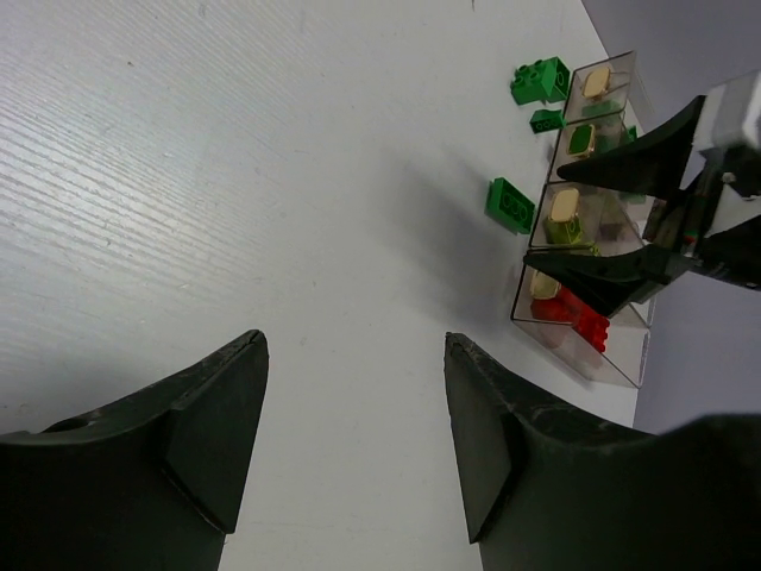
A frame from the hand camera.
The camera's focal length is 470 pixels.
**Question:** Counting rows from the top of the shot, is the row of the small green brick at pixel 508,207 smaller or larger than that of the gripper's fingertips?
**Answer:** smaller

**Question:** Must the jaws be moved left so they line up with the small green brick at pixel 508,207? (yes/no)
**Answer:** no

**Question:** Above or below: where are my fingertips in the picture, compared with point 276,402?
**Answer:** above

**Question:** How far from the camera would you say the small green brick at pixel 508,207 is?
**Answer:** 43.1cm

